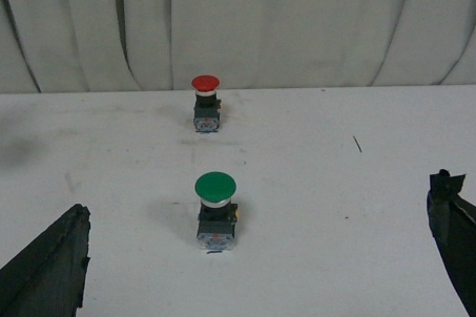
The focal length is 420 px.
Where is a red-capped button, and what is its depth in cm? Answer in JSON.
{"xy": [203, 83], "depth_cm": 56.9}
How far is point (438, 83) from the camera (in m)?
0.696
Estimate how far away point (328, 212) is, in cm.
45.9
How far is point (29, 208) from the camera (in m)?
0.478
